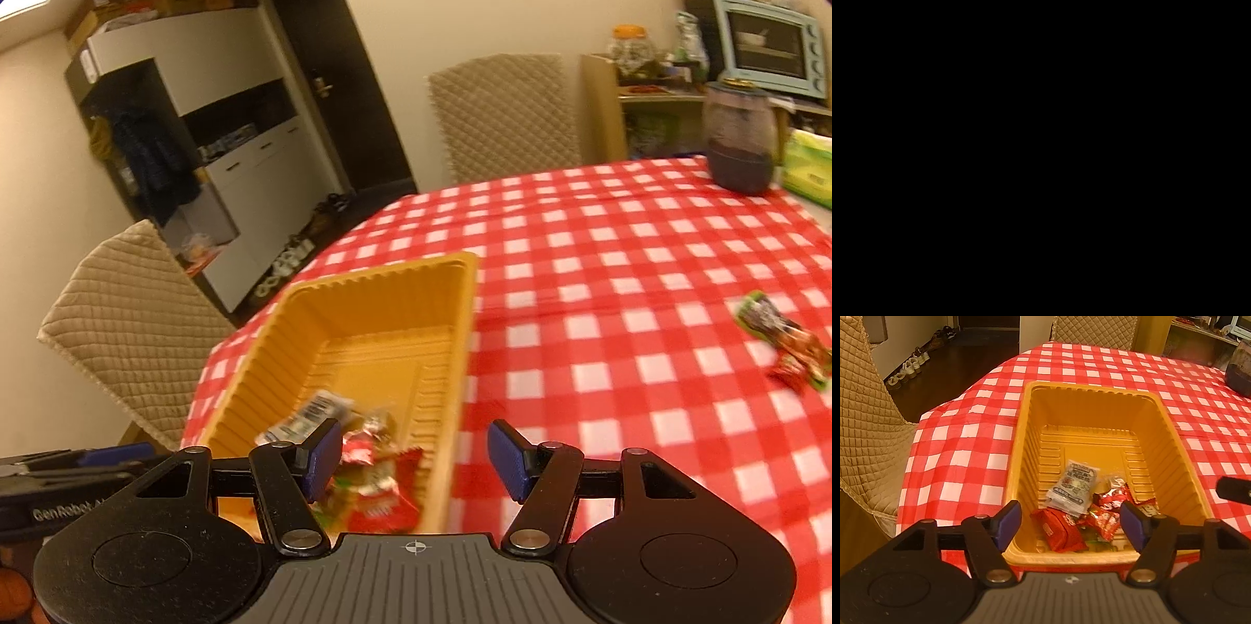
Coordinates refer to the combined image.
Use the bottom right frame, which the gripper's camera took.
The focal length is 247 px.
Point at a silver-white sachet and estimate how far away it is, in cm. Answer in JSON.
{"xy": [1074, 485], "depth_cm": 27.8}
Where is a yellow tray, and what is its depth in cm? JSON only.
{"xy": [1112, 394], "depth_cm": 38.0}
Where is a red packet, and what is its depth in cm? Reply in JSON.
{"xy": [1060, 528], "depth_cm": 24.2}
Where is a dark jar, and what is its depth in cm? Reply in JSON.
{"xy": [1247, 368], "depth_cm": 56.7}
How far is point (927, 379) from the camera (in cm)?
186.6
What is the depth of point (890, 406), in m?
0.728
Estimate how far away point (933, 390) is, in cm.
175.7
